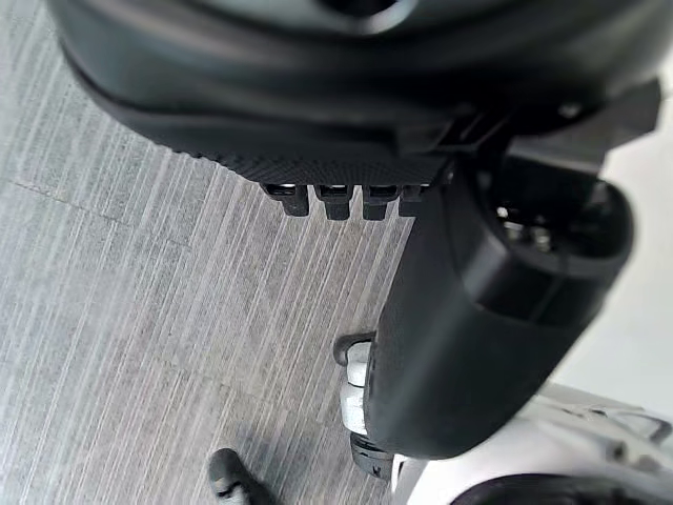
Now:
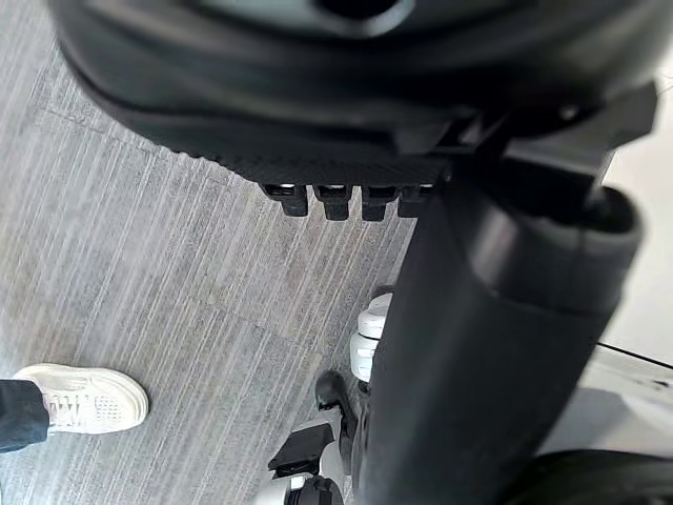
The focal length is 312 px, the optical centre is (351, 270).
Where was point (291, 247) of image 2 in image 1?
[253, 303]
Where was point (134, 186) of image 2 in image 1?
[97, 252]
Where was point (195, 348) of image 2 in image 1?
[161, 410]
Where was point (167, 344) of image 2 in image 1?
[134, 407]
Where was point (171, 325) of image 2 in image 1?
[137, 388]
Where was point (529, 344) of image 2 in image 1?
on the gripper
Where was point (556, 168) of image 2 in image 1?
on the gripper
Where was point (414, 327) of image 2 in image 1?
on the gripper
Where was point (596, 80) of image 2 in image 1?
on the gripper
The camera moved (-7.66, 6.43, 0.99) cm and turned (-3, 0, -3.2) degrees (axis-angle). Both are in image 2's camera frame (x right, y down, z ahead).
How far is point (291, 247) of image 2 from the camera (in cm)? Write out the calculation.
Same point in image 1: (253, 303)
Lens distortion: small
With the camera's turn undone = (253, 303) rotated by (3, 0, 3.2) degrees = (252, 281)
Shift in x = 252 − 291 = -39 px
Pixels from centre = 252 − 351 = -99 px
Depth = (focal length × move right − pixels from centre × move ahead) ÷ shift = (312 × (-7.66) − (-99) × 0.99) ÷ (-39) = (-2389.92 − (-98.01)) ÷ (-39) = -2291.91 ÷ (-39) = 58.8 cm
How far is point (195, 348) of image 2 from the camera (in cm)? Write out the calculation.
Same point in image 1: (161, 410)
Lens distortion: small
With the camera's turn undone = (161, 410) rotated by (3, 0, 3.2) degrees = (158, 380)
Shift in x = 158 − 195 = -37 px
Pixels from centre = 158 − 351 = -193 px
Depth = (focal length × move right − pixels from centre × move ahead) ÷ shift = (312 × (-7.66) − (-193) × 0.99) ÷ (-37) = (-2389.92 − (-191.07)) ÷ (-37) = -2198.85 ÷ (-37) = 59.4 cm
